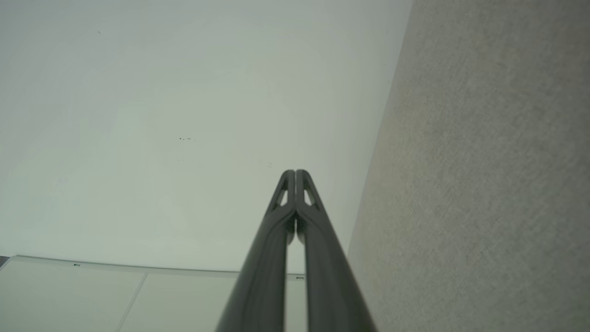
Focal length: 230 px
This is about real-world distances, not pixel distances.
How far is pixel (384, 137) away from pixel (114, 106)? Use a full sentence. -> distance from pixel (384, 137) to pixel (114, 106) is roughly 67.9 centimetres
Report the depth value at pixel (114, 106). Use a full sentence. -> Relative to the camera, pixel (114, 106) sits at a depth of 58.8 centimetres.
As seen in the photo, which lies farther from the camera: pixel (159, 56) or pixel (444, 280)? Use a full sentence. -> Between pixel (159, 56) and pixel (444, 280), the one lying at greater depth is pixel (159, 56).
